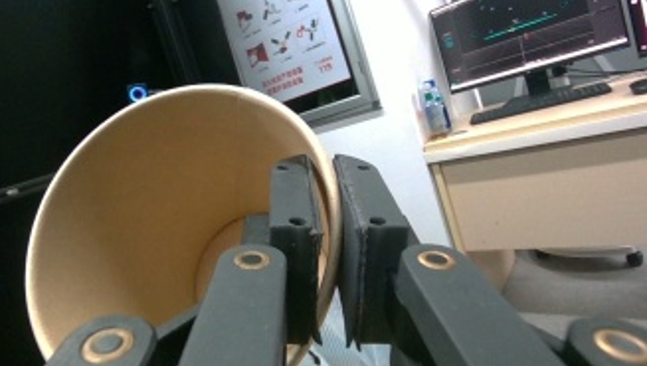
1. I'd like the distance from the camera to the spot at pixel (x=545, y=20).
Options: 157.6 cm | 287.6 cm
157.6 cm
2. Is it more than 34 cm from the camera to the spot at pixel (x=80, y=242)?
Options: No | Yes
No
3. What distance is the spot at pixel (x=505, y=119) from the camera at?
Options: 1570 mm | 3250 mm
1570 mm
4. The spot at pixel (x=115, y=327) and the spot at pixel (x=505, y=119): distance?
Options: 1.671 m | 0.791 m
1.671 m
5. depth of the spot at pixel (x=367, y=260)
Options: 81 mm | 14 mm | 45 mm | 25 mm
81 mm
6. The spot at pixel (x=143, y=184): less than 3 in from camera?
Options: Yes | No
No
